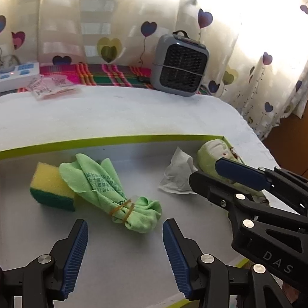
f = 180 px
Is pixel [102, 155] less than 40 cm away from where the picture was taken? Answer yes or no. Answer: Yes.
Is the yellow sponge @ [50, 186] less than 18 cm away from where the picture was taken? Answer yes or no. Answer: Yes.
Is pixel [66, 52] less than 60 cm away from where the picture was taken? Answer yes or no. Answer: Yes.
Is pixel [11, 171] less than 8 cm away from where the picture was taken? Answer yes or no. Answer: No.
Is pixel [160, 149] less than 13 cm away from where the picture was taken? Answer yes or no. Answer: No.
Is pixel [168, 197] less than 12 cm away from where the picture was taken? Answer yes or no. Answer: No.
